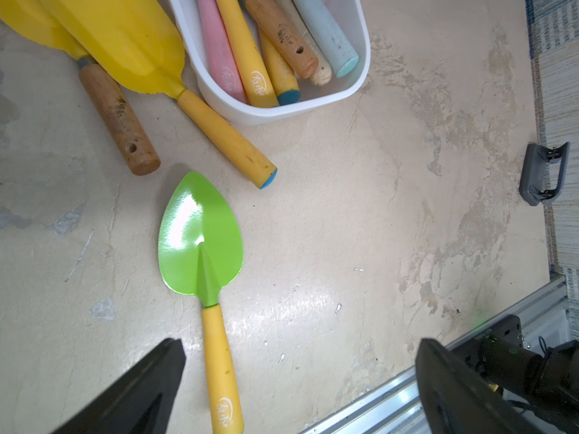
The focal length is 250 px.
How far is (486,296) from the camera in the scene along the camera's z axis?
396 millimetres

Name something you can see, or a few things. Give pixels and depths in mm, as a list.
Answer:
- yellow handle [220,364]: 214 mm

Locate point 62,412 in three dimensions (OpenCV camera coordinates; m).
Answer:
(-0.168, 0.136, 0.193)

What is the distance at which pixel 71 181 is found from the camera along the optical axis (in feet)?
0.638

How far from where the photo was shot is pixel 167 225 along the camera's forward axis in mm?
210

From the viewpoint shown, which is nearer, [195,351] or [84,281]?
[84,281]

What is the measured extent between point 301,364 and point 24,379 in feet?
0.727

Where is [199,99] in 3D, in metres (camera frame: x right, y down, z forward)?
(-0.078, -0.096, 0.217)

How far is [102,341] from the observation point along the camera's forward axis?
20.2cm

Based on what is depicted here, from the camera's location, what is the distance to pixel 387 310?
31.6cm

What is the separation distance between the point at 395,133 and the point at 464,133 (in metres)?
0.152

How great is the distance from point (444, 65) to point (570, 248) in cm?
47.0

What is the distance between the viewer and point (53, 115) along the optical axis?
0.190 m

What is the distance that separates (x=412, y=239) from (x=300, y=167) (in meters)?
0.188

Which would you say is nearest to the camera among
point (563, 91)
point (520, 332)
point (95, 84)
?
point (95, 84)

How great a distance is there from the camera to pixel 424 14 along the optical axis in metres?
0.347

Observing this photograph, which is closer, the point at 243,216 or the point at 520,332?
the point at 243,216

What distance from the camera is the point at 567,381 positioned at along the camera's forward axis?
0.919 ft
